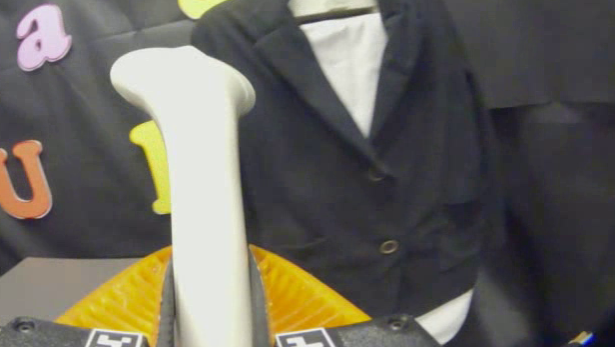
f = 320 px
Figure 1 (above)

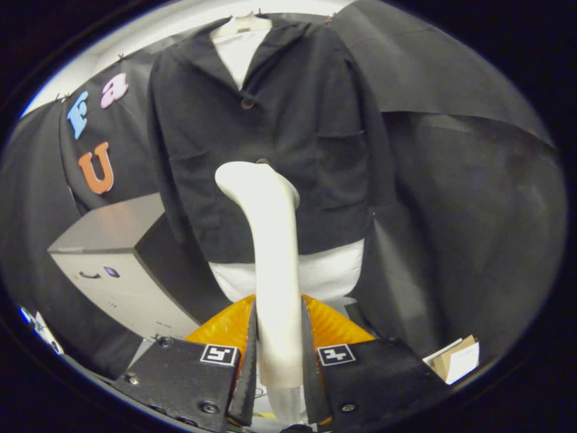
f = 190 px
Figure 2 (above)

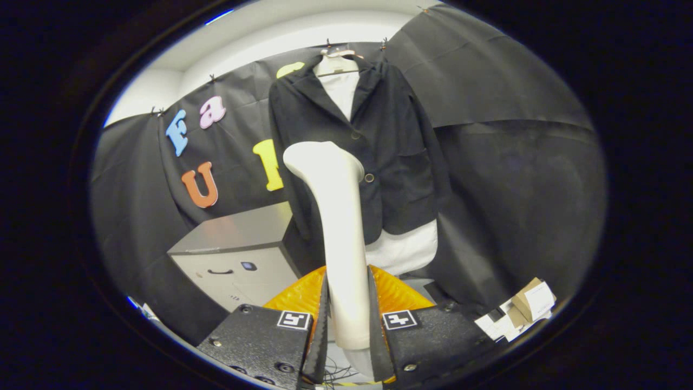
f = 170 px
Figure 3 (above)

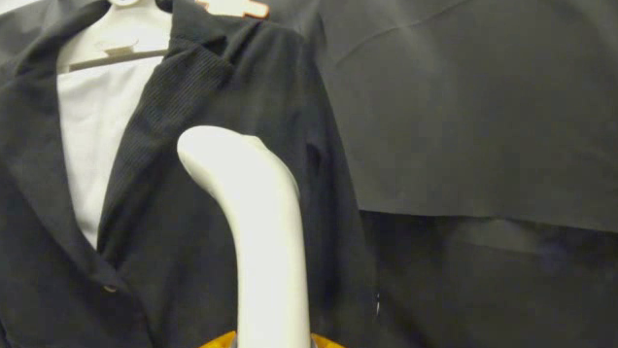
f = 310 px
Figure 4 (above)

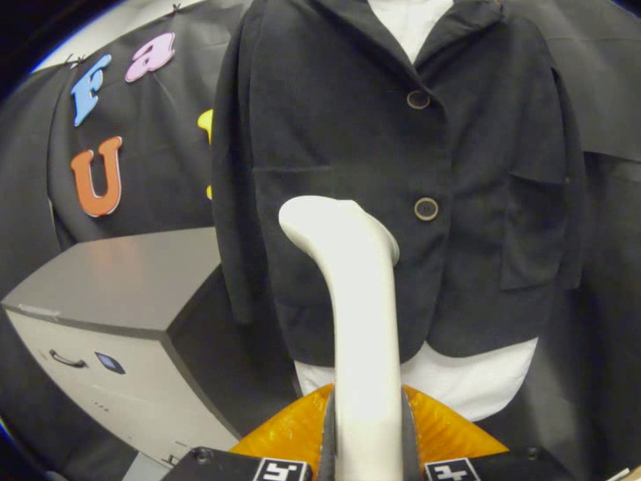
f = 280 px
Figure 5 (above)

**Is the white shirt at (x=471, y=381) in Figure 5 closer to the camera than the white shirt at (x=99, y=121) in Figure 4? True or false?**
False

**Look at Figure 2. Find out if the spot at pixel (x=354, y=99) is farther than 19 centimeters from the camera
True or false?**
True

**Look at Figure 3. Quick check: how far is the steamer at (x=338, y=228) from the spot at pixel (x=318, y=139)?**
34.7 centimeters

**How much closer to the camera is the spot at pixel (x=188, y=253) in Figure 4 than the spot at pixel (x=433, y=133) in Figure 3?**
22.7 centimeters

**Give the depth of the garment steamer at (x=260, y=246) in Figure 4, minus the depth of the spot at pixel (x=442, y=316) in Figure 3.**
7.3 centimeters

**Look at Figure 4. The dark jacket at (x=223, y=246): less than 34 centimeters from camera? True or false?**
True

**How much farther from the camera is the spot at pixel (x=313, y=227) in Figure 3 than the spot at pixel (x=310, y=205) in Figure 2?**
15.4 centimeters

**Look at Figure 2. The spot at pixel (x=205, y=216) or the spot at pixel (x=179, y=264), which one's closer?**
The spot at pixel (x=205, y=216)

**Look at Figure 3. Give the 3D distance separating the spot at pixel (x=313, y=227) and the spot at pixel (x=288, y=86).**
48.6 centimeters

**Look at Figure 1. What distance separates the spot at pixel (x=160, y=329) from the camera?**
8.0 centimeters

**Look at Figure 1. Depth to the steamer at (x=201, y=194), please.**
12.4 centimeters

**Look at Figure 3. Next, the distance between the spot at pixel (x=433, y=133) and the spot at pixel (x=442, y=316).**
55.3 centimeters

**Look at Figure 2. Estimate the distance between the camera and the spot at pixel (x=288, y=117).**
28.5 centimeters

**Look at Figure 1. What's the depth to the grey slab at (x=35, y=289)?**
44.3 centimeters

